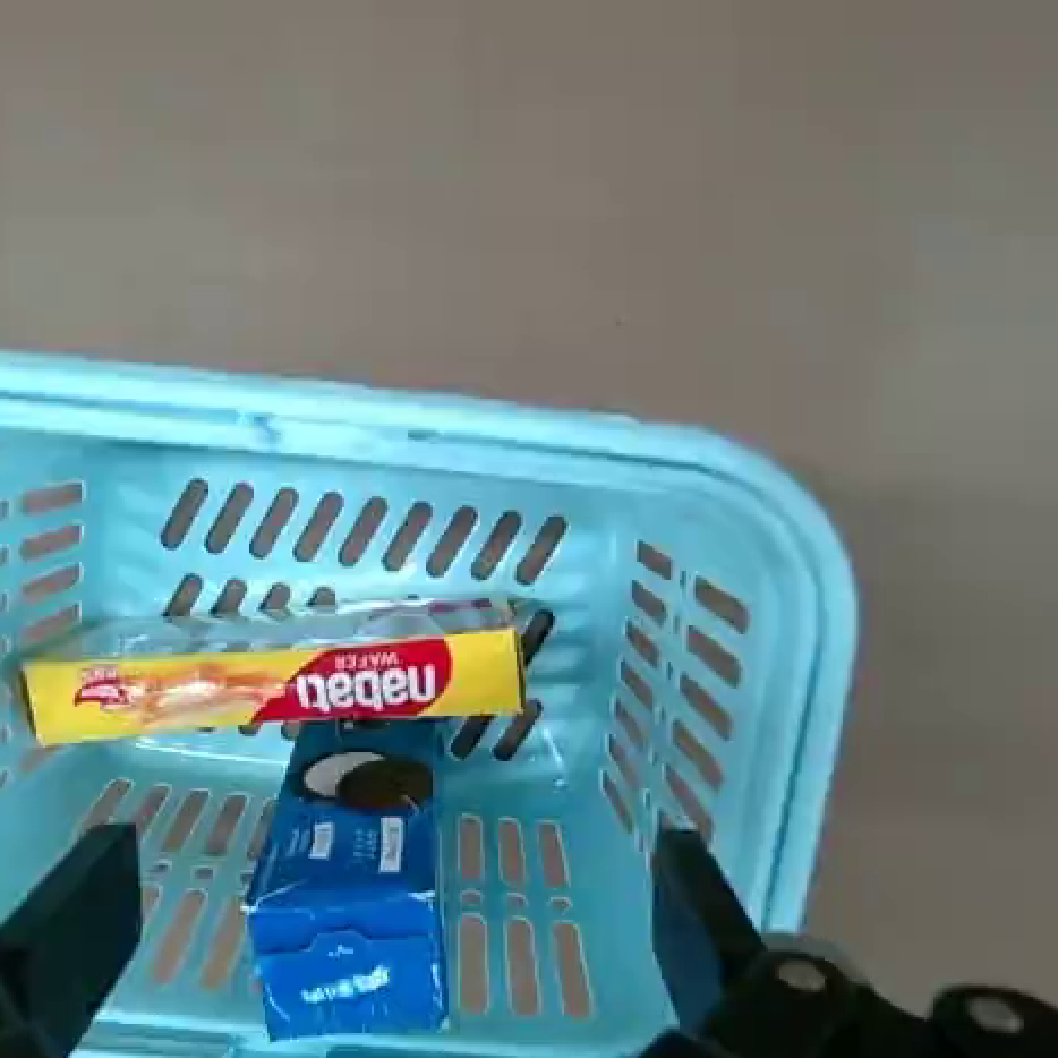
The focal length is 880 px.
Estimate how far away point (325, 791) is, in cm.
33.8
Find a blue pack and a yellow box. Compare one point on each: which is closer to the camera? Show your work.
Blue pack: at (356, 873), depth ≈ 28.8 cm
Yellow box: at (272, 685), depth ≈ 34.5 cm
Depths: 28.8 < 34.5
Closer to the camera: blue pack
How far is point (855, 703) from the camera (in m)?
0.45
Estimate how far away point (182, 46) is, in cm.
39.1
